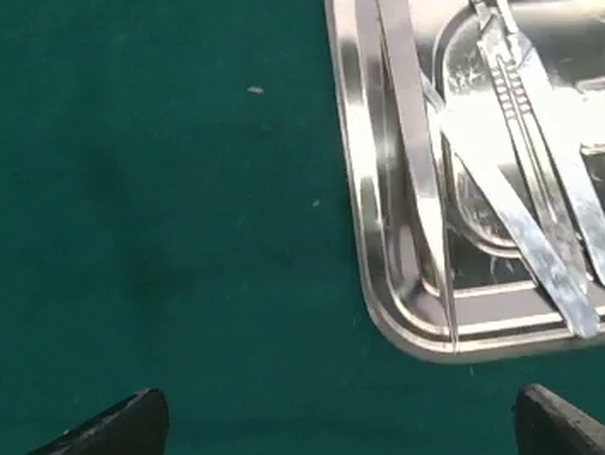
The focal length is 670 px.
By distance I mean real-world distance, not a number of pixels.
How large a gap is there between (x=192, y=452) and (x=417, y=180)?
13.7cm

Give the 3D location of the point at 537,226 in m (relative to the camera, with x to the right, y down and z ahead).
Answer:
(0.088, -0.001, 0.242)

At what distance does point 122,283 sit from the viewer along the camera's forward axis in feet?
0.84

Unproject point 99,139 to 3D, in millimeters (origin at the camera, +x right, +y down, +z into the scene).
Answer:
(-72, -31, 252)

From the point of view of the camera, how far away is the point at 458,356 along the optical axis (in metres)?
0.25

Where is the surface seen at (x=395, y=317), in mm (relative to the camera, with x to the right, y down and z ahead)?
(35, 34, 248)

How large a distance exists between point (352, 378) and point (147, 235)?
0.09 metres

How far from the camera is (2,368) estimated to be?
262mm

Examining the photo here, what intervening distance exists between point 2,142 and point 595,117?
0.21 metres

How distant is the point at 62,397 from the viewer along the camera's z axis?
0.26 m

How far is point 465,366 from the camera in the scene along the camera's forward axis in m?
0.25

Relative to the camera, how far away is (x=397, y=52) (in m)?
0.24

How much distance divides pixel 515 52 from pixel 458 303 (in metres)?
0.09

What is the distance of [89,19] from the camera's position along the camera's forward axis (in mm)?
248

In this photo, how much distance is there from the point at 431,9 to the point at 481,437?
16.2 centimetres

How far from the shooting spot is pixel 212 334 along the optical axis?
25.6 cm

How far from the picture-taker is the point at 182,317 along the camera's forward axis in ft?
0.84
